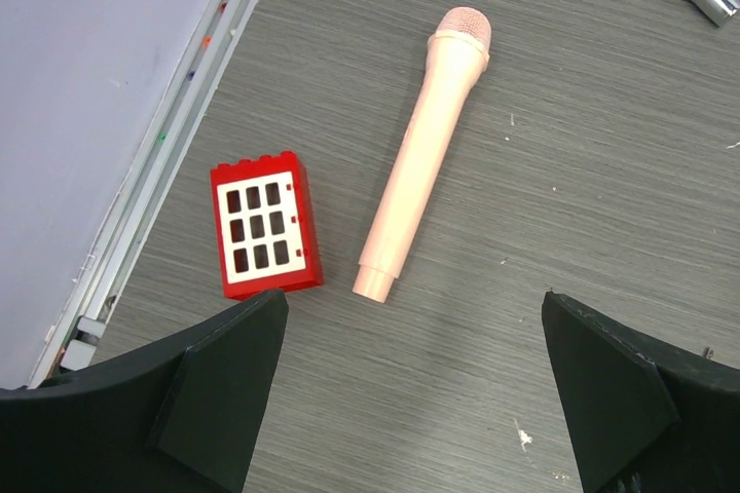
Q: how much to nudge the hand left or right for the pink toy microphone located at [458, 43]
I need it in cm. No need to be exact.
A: 3 centimeters to the right
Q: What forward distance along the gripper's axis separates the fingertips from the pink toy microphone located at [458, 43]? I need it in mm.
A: ~244 millimeters
